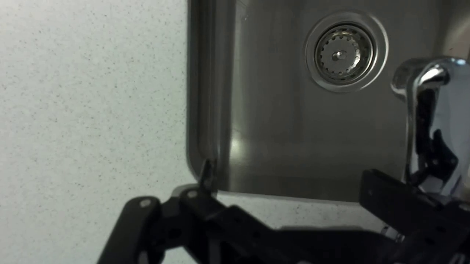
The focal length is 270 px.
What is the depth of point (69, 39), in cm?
26.2
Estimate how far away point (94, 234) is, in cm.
30.8
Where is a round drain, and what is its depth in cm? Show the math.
Pixel: (346, 43)
Edges: (305, 52), (387, 52)
Apparent size = 387 - 305 = 82 px
True size ~ 11.7 cm
Distance = focal length * true size / apparent size = 270 * 11.7 / 82 = 38.5 cm
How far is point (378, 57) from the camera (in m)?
0.39
